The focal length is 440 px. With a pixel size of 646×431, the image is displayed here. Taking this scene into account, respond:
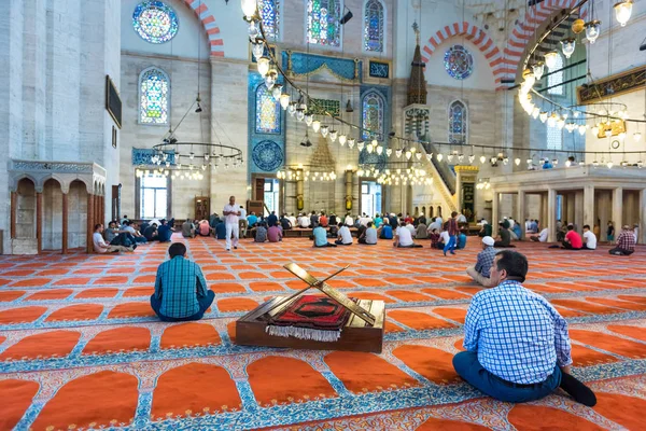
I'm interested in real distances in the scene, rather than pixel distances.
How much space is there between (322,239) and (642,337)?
660 centimetres

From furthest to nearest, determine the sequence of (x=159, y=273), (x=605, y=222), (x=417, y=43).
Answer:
(x=417, y=43), (x=605, y=222), (x=159, y=273)

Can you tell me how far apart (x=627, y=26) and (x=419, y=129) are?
669 centimetres

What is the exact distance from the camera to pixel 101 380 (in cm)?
202

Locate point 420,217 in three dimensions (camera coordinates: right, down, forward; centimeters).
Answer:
(307, 5, 1395)

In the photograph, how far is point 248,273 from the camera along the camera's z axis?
5.30 metres

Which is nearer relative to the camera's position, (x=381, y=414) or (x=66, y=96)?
(x=381, y=414)

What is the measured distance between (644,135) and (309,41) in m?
11.0

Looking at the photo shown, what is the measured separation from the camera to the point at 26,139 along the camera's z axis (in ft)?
23.7

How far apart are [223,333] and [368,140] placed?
14204mm

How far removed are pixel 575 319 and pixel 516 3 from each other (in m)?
17.1

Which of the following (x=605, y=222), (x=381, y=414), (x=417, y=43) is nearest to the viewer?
(x=381, y=414)

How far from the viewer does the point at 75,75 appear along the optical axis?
319 inches

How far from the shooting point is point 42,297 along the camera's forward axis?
3.73 metres

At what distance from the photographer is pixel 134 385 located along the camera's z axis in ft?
6.48

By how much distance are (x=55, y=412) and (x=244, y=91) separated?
13.8 metres

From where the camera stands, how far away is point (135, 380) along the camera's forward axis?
2025 mm

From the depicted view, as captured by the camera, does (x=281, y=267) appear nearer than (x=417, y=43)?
Yes

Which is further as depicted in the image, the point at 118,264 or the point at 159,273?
the point at 118,264

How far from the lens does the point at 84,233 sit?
315 inches

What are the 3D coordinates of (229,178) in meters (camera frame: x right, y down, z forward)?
(-3.03, -1.21, 14.40)

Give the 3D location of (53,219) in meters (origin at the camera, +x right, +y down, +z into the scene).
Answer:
(-4.64, 0.06, 7.62)

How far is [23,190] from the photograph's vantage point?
7.15 m
